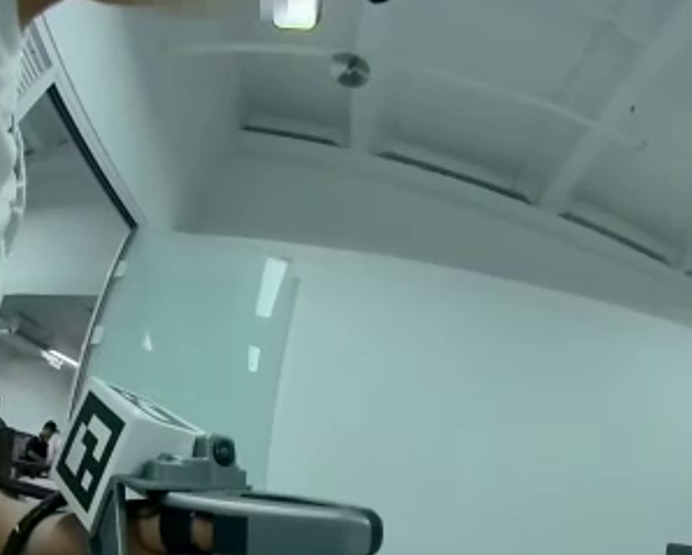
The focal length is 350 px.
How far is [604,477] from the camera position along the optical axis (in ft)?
4.68

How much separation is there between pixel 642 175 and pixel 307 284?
264.9 centimetres

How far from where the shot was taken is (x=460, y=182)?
280.5 cm

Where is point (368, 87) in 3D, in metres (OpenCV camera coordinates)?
(0.073, -1.283, 2.445)

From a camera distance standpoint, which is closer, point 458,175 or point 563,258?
point 563,258

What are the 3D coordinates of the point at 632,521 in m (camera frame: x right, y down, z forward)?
(1.639, 1.430, 1.249)

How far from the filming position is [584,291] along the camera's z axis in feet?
7.65

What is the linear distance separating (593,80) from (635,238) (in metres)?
1.59

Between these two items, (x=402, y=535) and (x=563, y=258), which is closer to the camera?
(x=402, y=535)

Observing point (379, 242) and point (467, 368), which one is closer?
point (467, 368)

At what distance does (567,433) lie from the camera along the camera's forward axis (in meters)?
1.60

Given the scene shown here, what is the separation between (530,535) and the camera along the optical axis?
131.8cm

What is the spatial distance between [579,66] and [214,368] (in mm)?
2730

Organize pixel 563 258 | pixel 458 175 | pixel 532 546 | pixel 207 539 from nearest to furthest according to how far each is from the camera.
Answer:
pixel 207 539 → pixel 532 546 → pixel 563 258 → pixel 458 175

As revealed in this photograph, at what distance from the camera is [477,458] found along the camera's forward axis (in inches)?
61.95

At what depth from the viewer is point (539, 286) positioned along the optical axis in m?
2.15

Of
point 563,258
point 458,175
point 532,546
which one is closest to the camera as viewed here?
point 532,546

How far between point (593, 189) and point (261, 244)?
2.57 meters

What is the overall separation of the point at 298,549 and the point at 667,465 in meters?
2.67

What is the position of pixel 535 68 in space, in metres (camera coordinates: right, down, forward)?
(1.072, -1.459, 2.056)

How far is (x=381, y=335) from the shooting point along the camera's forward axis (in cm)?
198.1

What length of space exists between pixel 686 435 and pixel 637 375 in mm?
644

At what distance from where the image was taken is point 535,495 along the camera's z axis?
143.0 centimetres
